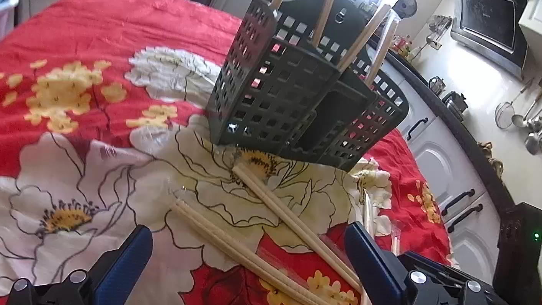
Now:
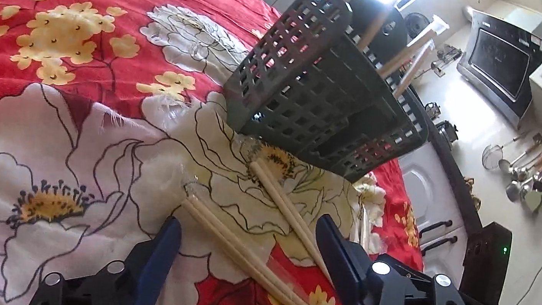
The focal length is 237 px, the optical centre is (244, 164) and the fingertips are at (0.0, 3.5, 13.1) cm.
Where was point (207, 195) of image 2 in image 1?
[194, 199]
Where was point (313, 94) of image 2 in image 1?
[271, 96]
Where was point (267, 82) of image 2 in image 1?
[230, 96]
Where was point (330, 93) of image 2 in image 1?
[288, 91]
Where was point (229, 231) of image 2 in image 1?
[216, 226]
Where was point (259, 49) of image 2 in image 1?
[225, 69]
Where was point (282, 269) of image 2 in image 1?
[273, 256]
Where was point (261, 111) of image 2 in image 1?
[233, 122]
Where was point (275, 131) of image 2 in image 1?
[252, 136]
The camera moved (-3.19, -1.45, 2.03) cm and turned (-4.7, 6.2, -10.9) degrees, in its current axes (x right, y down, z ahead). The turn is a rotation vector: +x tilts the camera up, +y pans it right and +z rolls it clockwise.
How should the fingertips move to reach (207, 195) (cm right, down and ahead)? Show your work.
Same point in image 1: (194, 199)
Lens distortion: small
Without the rotation = (194, 199) rotated by (4.7, -6.2, 10.9) degrees = (163, 167)
Parallax in x = 163 − 207 = -44 px
Pixels from centre = 163 − 244 = -81 px
Depth = (focal length × move right − pixels from centre × move ahead) ÷ parallax = (237 × (-3.19) − (-81) × 2.03) ÷ (-44) = (-756.03 − (-164.43)) ÷ (-44) = -591.6 ÷ (-44) = 13.4 cm
Right of the camera = (x − centre x) × depth ÷ focal length = (207 − 244) × 13.4 ÷ 237 = -2.1 cm
Down from the camera = (y − centre y) × depth ÷ focal length = (195 − 164) × 13.4 ÷ 237 = 1.8 cm
Offset = (right, down, depth) − fingertips = (-2.1, 1.8, 13.4) − (0.0, 3.5, 13.1) = (-2.1, -1.7, 0.3) cm
Between the fingers? maybe
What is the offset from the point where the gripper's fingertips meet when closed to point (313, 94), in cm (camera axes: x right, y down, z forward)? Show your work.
Same point in image 1: (271, 96)
Lens distortion: small
Without the rotation = (271, 96) rotated by (4.7, -6.2, 10.9) degrees = (260, 79)
Parallax in x = 260 − 313 = -53 px
Pixels from centre = 260 − 244 = 16 px
Depth = (focal length × move right − pixels from centre × move ahead) ÷ parallax = (237 × (-3.19) − 16 × 2.03) ÷ (-53) = (-756.03 − 32.48) ÷ (-53) = -788.51 ÷ (-53) = 14.9 cm
Right of the camera ≈ 4.6 cm
Down from the camera ≈ -4.6 cm
Offset = (right, down, depth) − fingertips = (4.6, -4.6, 14.9) − (0.0, 3.5, 13.1) = (4.6, -8.1, 1.8) cm
Between the fingers? no
